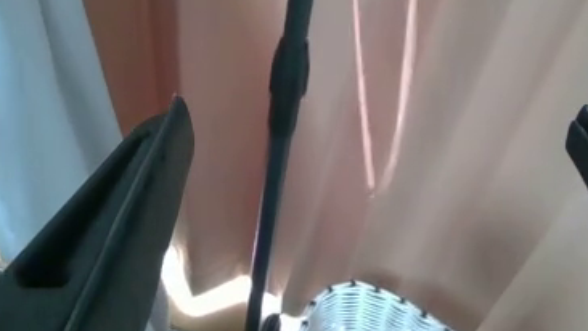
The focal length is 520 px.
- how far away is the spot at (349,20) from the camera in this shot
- 611 mm.
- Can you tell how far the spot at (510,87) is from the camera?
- 637 mm.
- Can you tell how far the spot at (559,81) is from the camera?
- 616 mm.
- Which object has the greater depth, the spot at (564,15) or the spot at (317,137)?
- The spot at (317,137).
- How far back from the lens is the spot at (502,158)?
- 722 mm.
